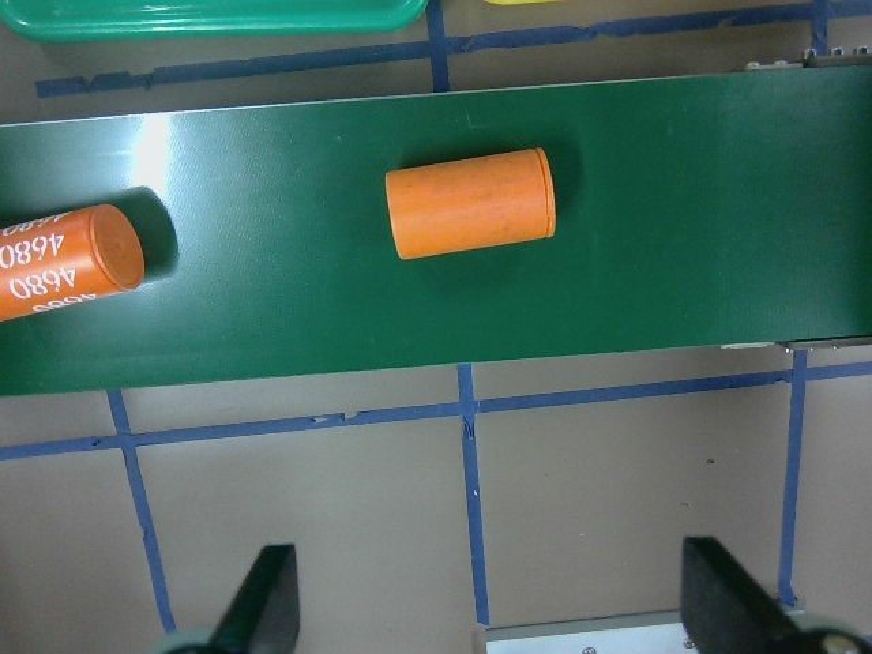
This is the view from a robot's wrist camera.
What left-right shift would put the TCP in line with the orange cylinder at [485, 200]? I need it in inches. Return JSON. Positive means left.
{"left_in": -0.4}
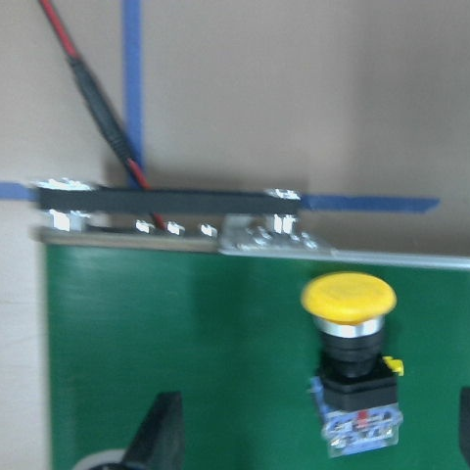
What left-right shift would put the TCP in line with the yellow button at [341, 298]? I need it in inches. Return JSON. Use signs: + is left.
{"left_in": -0.6}
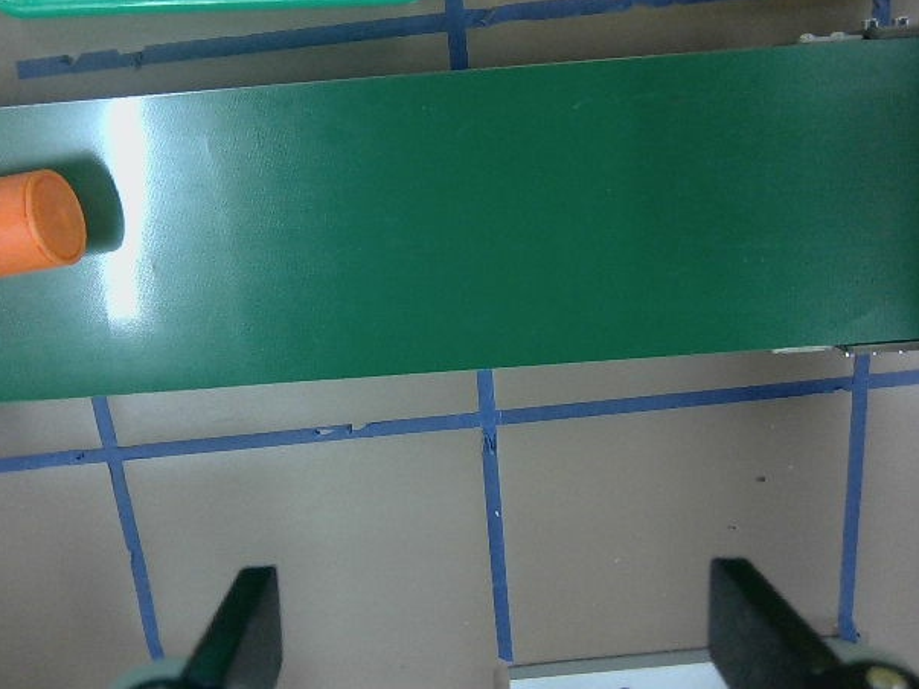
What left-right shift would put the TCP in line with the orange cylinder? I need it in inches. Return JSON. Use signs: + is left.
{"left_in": 8.1}
